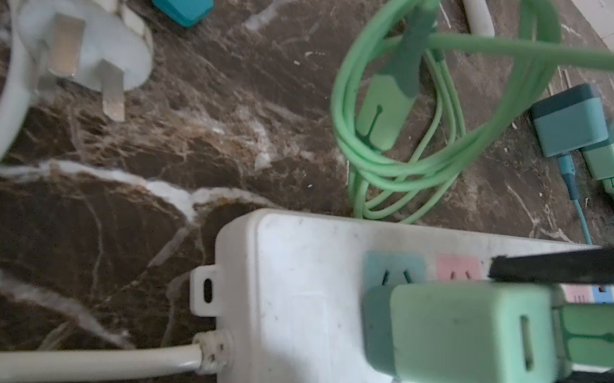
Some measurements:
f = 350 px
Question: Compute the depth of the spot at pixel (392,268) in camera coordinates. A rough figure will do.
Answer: 13 centimeters

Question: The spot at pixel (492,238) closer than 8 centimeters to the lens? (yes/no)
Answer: no

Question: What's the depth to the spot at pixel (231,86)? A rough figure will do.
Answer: 15 centimeters

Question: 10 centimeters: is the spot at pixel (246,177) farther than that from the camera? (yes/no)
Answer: yes

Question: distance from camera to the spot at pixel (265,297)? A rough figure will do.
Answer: 10 centimeters

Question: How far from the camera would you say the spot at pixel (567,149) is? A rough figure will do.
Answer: 31 centimeters

